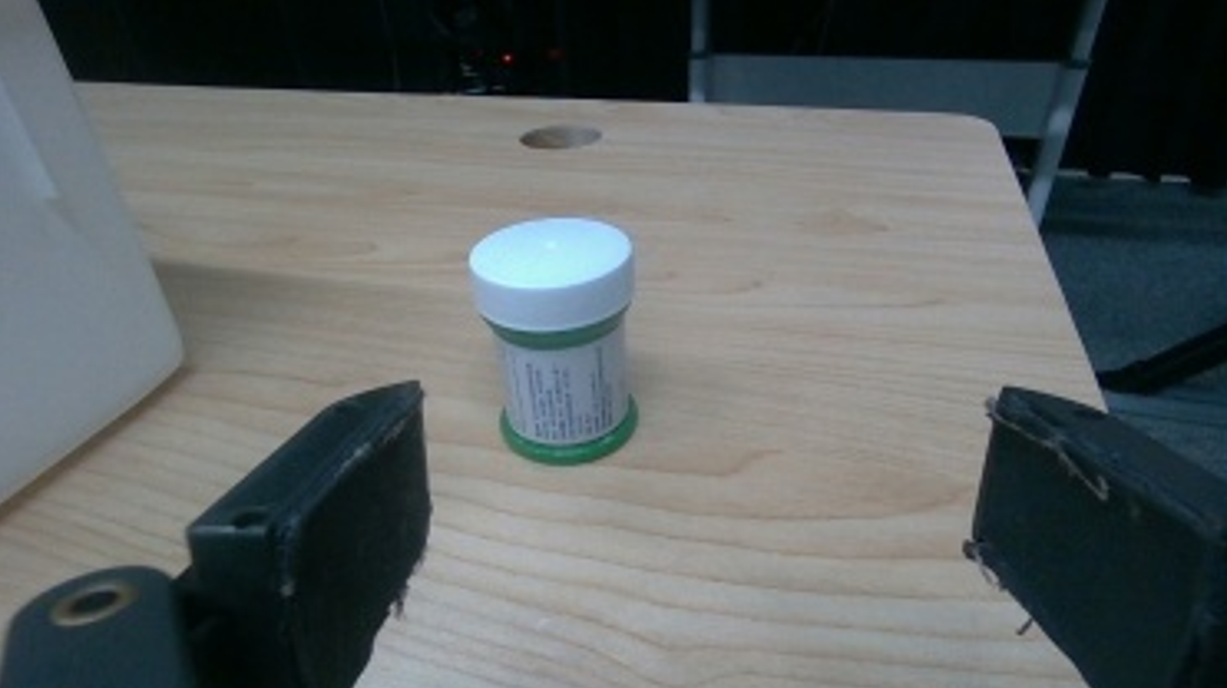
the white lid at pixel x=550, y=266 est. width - 0.037 metres
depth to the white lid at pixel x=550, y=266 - 0.168 metres
